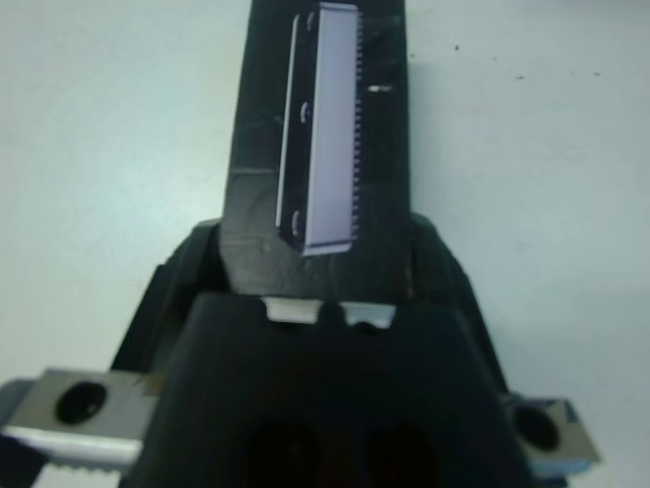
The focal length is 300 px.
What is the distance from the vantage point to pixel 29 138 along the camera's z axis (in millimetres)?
150

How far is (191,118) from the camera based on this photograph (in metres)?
0.149

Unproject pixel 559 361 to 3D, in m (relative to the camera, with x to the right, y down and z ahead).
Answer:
(0.113, 0.052, 0.133)

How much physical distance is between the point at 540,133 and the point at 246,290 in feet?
0.508

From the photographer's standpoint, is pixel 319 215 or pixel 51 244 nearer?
pixel 319 215

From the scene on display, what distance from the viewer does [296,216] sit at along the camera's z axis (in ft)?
0.300

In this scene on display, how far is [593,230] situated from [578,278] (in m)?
0.024

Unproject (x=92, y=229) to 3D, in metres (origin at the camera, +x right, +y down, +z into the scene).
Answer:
(-0.105, -0.008, 0.144)

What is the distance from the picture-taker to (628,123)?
0.142 meters

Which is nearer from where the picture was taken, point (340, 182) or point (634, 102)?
point (340, 182)

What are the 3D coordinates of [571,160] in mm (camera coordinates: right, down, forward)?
(124, -41, 140)

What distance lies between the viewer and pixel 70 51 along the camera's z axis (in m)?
0.154

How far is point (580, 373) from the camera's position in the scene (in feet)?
0.436

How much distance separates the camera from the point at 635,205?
13.9 centimetres

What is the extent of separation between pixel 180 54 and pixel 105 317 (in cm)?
13.5

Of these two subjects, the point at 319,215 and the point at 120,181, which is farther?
the point at 120,181

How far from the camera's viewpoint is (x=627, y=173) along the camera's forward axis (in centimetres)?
14.0

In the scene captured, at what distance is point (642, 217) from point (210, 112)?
0.216 meters

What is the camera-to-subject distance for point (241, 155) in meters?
0.099

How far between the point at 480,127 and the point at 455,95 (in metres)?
0.020

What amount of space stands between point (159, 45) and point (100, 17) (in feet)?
0.130
